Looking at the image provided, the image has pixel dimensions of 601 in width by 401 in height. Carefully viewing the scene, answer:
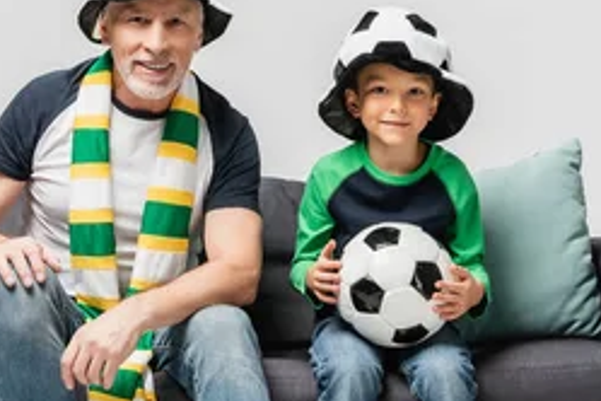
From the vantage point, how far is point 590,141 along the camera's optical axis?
6091 mm

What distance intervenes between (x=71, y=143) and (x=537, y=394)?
0.96 meters

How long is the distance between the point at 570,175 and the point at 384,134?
1.90 ft

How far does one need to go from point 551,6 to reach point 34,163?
8.74ft

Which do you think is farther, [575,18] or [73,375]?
[575,18]

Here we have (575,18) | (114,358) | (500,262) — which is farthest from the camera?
(575,18)

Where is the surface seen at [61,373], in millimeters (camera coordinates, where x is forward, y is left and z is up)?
(3556, 407, -294)

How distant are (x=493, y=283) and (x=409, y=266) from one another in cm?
46

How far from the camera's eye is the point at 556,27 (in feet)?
20.3

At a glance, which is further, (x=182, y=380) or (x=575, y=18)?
(x=575, y=18)

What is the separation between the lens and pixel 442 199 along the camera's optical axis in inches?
153

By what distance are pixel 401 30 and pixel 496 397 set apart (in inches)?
26.7

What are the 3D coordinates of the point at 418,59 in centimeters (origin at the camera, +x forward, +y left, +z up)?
(378, -21, 25)

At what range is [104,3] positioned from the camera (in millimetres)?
3768

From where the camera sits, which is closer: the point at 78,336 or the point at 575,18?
the point at 78,336

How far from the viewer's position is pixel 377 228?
3768mm

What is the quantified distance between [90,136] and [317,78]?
2181mm

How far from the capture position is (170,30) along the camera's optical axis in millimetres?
3762

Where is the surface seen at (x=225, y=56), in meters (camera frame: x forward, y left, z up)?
(5.88, 0.21, 0.40)

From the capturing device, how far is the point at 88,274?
378cm

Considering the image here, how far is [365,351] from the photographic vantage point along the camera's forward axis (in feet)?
12.1

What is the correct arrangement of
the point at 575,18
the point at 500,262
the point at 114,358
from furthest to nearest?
the point at 575,18
the point at 500,262
the point at 114,358

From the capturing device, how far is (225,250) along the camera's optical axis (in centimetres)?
377
